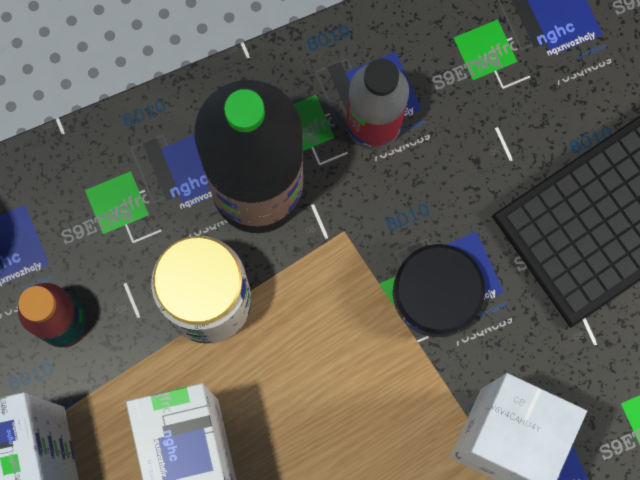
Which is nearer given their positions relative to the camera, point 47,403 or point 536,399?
point 536,399

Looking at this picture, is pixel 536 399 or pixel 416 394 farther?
pixel 416 394

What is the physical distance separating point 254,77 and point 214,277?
26.5 centimetres

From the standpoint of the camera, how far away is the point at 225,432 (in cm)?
144.2

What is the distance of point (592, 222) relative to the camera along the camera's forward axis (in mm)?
1465

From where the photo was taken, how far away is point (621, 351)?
1462mm

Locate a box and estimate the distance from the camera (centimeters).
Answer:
(518,432), 125.3 centimeters

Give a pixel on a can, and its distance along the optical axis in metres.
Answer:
(438,290), 1.434 metres

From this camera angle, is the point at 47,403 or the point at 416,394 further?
the point at 416,394

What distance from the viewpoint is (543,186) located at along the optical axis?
1.473 meters

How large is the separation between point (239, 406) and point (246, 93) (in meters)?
0.381

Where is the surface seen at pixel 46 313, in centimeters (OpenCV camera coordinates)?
(-23.4, 6.3, 131.7)

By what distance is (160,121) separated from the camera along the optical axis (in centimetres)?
149.6

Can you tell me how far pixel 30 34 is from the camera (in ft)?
7.989

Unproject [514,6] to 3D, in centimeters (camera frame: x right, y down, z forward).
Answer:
(19.1, -23.0, 151.7)

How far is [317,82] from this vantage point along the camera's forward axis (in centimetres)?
150.3

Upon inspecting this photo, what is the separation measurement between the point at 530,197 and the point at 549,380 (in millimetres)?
175

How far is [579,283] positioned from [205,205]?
1.193ft

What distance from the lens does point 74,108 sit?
241.6cm
